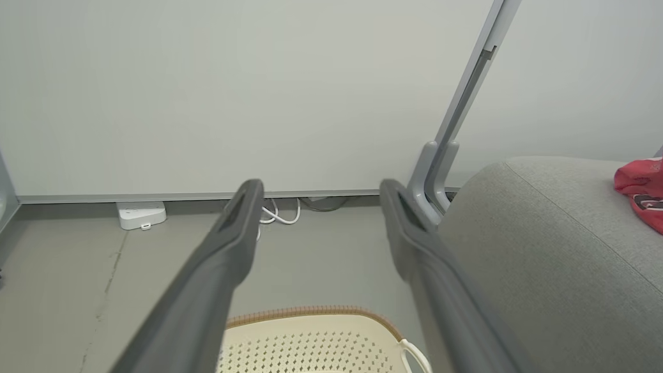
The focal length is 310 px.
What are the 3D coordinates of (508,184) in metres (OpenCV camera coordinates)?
(0.317, -0.003, 0.556)

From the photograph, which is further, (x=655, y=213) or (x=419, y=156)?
(x=419, y=156)

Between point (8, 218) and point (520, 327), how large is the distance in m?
0.939

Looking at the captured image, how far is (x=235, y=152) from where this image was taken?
67.9 cm

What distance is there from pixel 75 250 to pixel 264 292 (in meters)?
0.388

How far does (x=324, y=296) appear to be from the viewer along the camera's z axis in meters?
0.660

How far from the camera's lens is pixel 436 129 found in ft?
2.656

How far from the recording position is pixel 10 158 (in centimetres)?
54.9

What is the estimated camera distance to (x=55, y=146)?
561 mm

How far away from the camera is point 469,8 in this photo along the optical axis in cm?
63.0

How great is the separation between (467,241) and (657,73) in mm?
982

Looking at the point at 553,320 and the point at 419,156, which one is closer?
the point at 553,320

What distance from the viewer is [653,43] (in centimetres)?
85.1

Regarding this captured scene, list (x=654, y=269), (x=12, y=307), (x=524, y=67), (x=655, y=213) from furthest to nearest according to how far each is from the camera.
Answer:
(x=524, y=67)
(x=12, y=307)
(x=655, y=213)
(x=654, y=269)

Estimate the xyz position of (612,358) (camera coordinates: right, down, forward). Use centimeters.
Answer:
(34.5, 21.3, 37.7)

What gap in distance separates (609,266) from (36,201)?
3.262 ft

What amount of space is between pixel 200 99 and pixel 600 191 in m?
0.718

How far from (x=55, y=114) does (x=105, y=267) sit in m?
0.299

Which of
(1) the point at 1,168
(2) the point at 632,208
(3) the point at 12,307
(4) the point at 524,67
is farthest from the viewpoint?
(4) the point at 524,67

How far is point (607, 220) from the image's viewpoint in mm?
440

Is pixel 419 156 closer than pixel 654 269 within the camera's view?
No

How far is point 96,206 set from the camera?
2.371ft

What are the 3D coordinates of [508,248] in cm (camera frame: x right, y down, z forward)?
(29.7, 10.4, 52.9)
